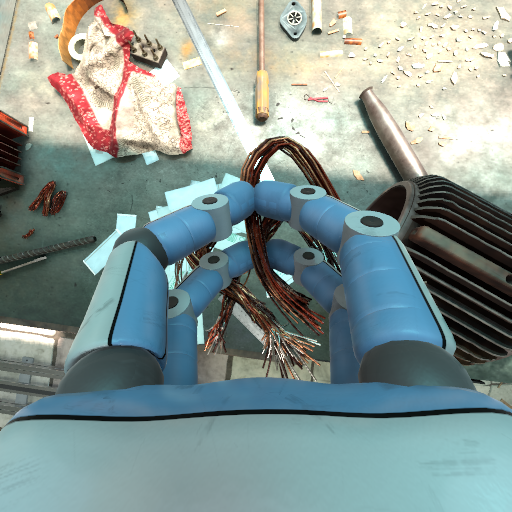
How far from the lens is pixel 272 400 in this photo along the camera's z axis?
0.033 metres

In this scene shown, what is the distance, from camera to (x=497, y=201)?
44.4 cm

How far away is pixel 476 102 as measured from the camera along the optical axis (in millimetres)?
454

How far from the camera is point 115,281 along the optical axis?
60mm

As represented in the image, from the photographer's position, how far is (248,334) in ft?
1.469

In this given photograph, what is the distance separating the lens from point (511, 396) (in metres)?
1.183

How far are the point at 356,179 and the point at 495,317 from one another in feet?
0.999

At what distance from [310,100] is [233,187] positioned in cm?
46.5

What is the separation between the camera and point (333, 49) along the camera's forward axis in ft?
1.534

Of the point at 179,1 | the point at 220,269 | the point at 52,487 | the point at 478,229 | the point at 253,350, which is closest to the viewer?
the point at 52,487

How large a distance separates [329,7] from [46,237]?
0.739 m

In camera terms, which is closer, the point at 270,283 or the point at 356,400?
the point at 356,400

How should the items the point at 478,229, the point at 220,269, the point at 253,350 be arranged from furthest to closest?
1. the point at 253,350
2. the point at 478,229
3. the point at 220,269

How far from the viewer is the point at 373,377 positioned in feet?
0.142

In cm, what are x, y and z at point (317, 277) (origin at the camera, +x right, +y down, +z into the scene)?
(3.0, 1.1, 11.4)

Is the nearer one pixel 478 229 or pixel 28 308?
pixel 478 229

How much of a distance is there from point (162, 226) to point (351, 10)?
661mm

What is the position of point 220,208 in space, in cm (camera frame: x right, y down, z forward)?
(-1.5, -2.0, 9.6)

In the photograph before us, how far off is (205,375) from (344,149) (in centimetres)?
123.2

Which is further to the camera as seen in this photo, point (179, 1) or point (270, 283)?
point (179, 1)

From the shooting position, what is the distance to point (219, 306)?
1.482ft

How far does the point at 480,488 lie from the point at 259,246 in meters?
0.111

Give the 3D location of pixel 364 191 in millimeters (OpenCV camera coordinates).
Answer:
(212, -126, 453)
